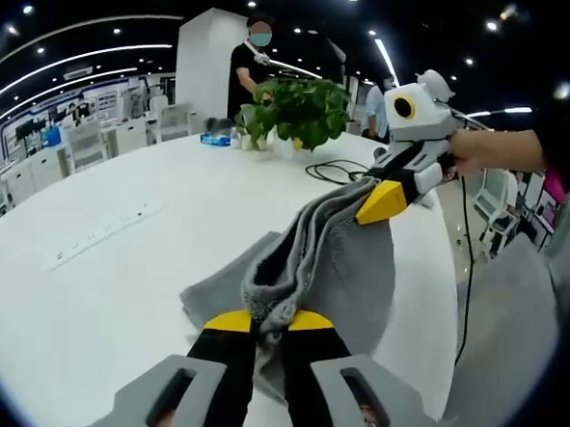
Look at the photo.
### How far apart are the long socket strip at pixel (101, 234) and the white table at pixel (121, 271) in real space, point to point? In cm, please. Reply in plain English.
About 12.6 centimeters, straight-line.

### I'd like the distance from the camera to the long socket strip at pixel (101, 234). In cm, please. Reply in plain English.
26.9 centimeters, roughly.

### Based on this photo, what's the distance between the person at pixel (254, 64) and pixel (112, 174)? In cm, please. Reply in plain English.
About 126.3 centimeters, straight-line.

